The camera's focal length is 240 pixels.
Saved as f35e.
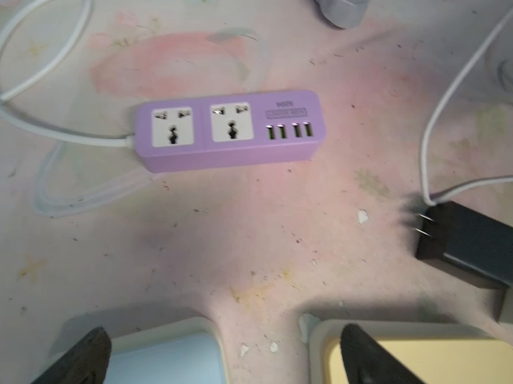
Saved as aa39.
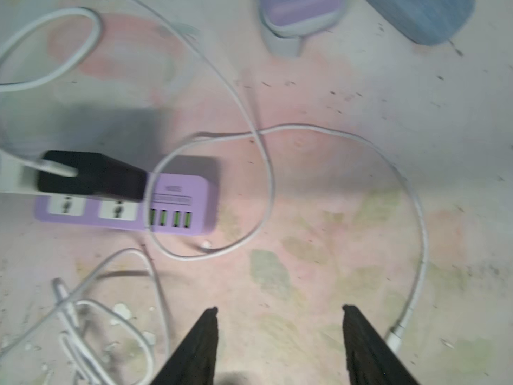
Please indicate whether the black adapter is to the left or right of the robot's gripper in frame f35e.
right

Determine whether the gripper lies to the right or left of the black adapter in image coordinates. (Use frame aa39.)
right

